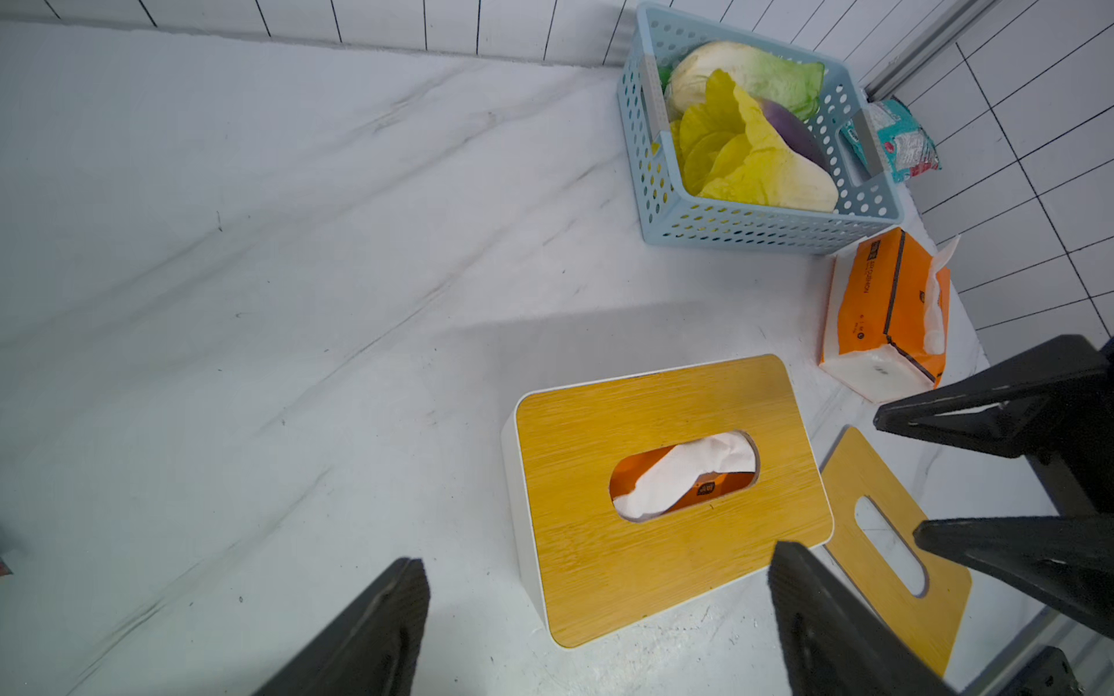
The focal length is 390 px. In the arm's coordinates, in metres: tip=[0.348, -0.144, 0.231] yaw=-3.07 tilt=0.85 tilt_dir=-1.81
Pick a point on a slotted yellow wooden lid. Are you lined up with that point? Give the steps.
Slotted yellow wooden lid: at (621, 569)
Where the gripper would land if it went straight down: (479, 518)
Error right in the picture: about 0.070 m
Error up in the picture: about -0.021 m
Picture right, in the arm's axes = (cos(yaw), sin(yaw)) = (cos(-3.07), sin(-3.07)) = (-0.997, -0.072)
Picture up, in the arm's axes = (-sin(yaw), cos(yaw)) = (0.072, -0.997)
Move = error right * picture right + error up * picture up = 0.070 * (-0.997, -0.072) + (-0.021) * (0.072, -0.997) = (-0.071, 0.016) m
Goal = tip + move = (0.348, -0.144) + (-0.071, 0.016) = (0.277, -0.128) m
Length of the move = sqrt((-0.071)^2 + 0.016^2) = 0.073 m
Lined up (within 0.02 m)? 0.073 >= 0.02, so no
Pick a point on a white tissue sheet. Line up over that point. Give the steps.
White tissue sheet: at (721, 453)
Where the gripper would land if it went straight down: (479, 518)
Error right in the picture: about 0.145 m
Error up in the picture: about 0.041 m
Picture right, in the arm's axes = (cos(yaw), sin(yaw)) = (cos(-3.07), sin(-3.07)) = (-0.997, -0.072)
Picture up, in the arm's axes = (-sin(yaw), cos(yaw)) = (0.072, -0.997)
Move = error right * picture right + error up * picture up = 0.145 * (-0.997, -0.072) + 0.041 * (0.072, -0.997) = (-0.142, -0.051) m
Goal = tip + move = (0.348, -0.144) + (-0.142, -0.051) = (0.206, -0.195) m
Length of the move = sqrt((-0.142)^2 + (-0.051)^2) = 0.151 m
Lined up before moving (within 0.02 m)? 0.151 >= 0.02, so no
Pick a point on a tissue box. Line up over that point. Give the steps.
Tissue box: at (876, 356)
Where the gripper would land if it went straight down: (479, 518)
Error right in the picture: about 0.364 m
Error up in the picture: about 0.136 m
Picture right, in the arm's axes = (cos(yaw), sin(yaw)) = (cos(-3.07), sin(-3.07)) = (-0.997, -0.072)
Picture up, in the arm's axes = (-sin(yaw), cos(yaw)) = (0.072, -0.997)
Move = error right * picture right + error up * picture up = 0.364 * (-0.997, -0.072) + 0.136 * (0.072, -0.997) = (-0.353, -0.162) m
Goal = tip + move = (0.348, -0.144) + (-0.353, -0.162) = (-0.005, -0.306) m
Length of the move = sqrt((-0.353)^2 + (-0.162)^2) = 0.388 m
Lined up before moving (within 0.02 m)? 0.388 >= 0.02, so no
